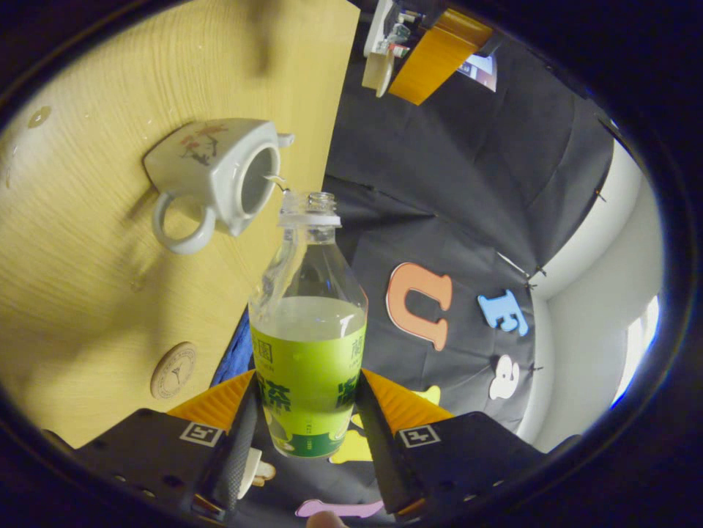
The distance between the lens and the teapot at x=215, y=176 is 0.052 meters.
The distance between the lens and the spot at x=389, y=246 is 0.899 meters.
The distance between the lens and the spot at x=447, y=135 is 0.802 meters.
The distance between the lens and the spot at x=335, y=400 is 0.099 meters.
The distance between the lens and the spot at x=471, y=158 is 0.824 meters.
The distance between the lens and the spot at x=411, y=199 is 1.042 meters.
